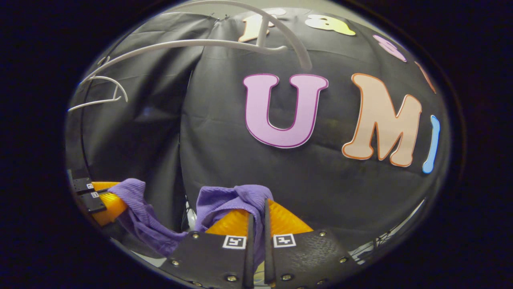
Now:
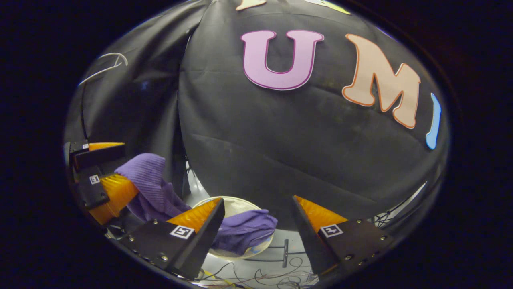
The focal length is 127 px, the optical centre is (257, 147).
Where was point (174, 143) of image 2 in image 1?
[175, 185]
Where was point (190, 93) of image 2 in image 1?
[192, 141]
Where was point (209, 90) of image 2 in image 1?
[211, 141]
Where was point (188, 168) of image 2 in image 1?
[188, 208]
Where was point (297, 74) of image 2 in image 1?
[299, 132]
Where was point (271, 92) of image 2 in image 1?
[273, 149]
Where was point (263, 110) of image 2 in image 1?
[265, 167]
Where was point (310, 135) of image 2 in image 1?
[310, 189]
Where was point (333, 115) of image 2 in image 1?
[332, 169]
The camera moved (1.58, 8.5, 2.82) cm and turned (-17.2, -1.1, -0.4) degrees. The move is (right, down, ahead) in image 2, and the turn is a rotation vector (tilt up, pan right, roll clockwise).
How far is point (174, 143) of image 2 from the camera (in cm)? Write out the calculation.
Match in image 1: (175, 185)
Lens distortion: too large to triangulate
Depth by eye ≈ 64.5 cm
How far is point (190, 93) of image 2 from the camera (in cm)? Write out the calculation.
Match in image 1: (192, 141)
Lens distortion: too large to triangulate
Depth by eye ≈ 50.2 cm
